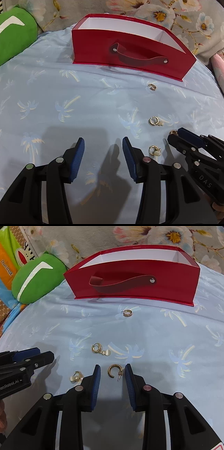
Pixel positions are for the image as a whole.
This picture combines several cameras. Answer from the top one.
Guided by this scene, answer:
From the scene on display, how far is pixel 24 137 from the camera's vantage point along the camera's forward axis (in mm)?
116

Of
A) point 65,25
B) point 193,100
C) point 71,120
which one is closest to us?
point 71,120

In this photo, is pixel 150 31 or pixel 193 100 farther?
pixel 150 31

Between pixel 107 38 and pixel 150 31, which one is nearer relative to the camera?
pixel 107 38

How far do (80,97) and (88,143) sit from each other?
81mm

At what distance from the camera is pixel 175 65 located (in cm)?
22.8

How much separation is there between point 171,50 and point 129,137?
220mm

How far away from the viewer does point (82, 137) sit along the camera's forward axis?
13.6 cm

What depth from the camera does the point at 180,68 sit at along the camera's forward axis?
236mm

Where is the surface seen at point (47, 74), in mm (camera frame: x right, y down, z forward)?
(-144, -85, 195)

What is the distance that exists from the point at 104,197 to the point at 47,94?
0.616 ft

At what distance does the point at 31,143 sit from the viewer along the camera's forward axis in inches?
4.50

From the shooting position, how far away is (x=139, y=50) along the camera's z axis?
0.672 feet

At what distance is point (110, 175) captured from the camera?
0.11 metres

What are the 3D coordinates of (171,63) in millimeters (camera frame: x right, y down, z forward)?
(158, -124, 225)

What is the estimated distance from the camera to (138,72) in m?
0.24

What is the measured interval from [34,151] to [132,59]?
23.1 cm
